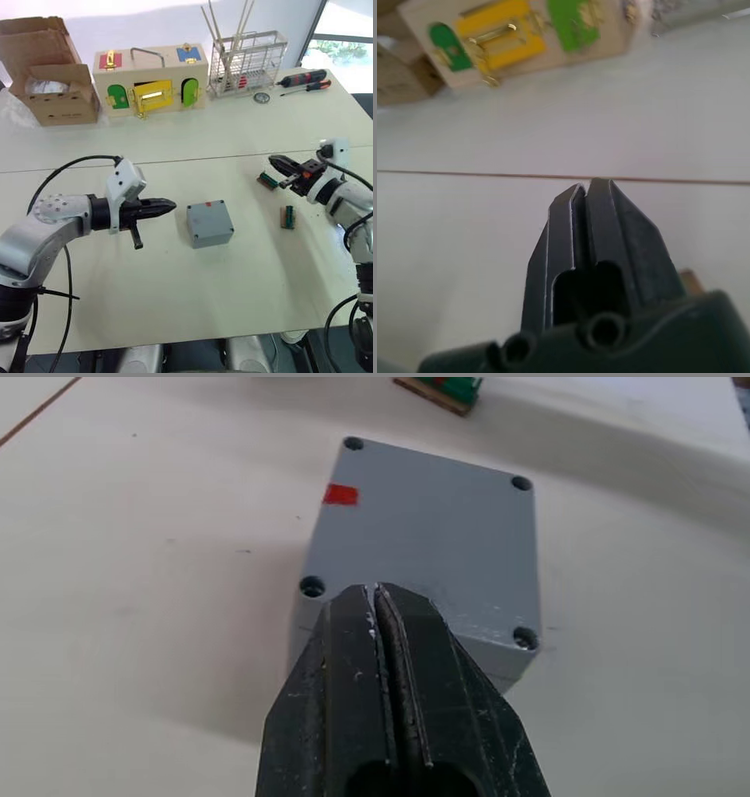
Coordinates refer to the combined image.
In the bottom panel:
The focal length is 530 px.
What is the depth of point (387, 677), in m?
0.070
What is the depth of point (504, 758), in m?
0.060
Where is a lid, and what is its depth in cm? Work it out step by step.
Position in the image: (435, 529)
Opposite edges: (306, 552), (537, 576)
Span in the image = sqrt((537 - 306)^2 + (576 - 552)^2) = 232 px
True span ≈ 7.2 cm
Distance = focal length * true span / span in the image = 530 * 7.2 / 232 = 16.4 cm
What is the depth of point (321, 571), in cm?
15.6
